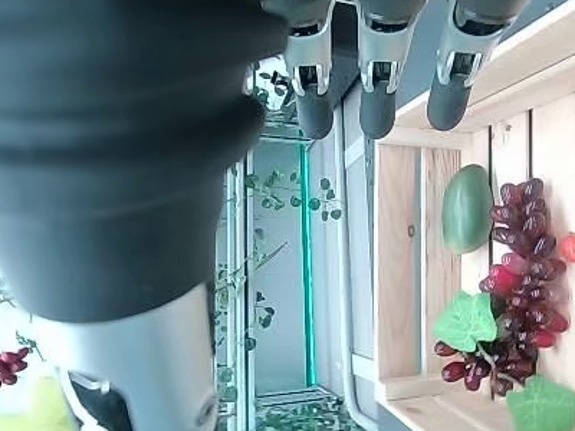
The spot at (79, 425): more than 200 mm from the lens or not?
nope
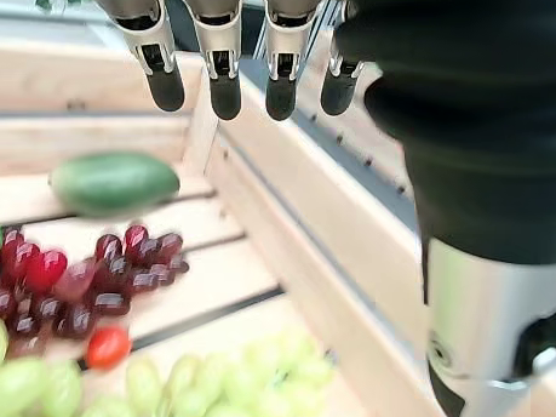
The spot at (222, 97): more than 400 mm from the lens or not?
nope
